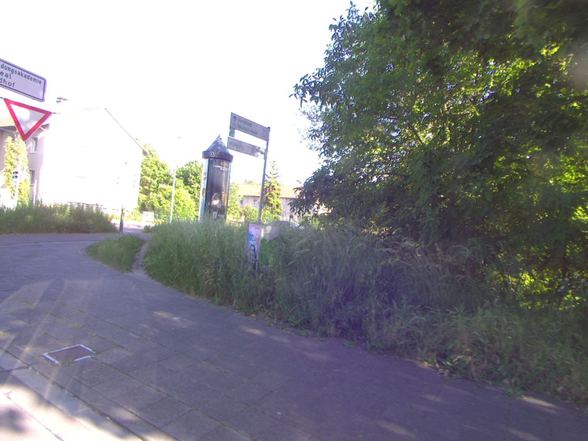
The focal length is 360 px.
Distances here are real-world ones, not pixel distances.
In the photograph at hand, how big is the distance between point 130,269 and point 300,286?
415 cm

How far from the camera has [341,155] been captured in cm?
1001

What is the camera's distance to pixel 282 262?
6.28 meters

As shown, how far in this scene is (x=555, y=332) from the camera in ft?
13.8

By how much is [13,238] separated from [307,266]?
9156 millimetres

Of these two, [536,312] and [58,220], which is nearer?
[536,312]

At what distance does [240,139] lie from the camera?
6.42 meters

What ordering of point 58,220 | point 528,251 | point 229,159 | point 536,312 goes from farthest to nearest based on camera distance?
point 229,159 > point 58,220 > point 528,251 > point 536,312

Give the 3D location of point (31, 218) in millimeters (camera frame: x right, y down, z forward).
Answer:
(-8400, -40, 12051)

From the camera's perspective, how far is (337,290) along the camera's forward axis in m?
5.45

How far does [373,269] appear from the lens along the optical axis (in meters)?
5.32

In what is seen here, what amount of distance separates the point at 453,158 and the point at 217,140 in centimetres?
1569

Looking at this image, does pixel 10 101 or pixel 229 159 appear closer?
pixel 10 101

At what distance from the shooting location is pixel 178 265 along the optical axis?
270 inches

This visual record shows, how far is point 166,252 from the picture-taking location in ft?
25.3

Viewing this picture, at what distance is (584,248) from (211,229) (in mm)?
6860

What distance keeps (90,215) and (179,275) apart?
8.85 m

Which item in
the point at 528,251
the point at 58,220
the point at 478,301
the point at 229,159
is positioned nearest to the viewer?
the point at 478,301

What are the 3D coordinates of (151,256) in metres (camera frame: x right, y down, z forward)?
(-3.34, 0.82, 8.71)

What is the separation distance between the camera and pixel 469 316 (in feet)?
16.0

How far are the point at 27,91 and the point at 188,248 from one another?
15.3ft

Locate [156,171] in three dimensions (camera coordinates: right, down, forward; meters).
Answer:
(-22.45, -7.62, 60.70)

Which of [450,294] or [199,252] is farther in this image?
[199,252]
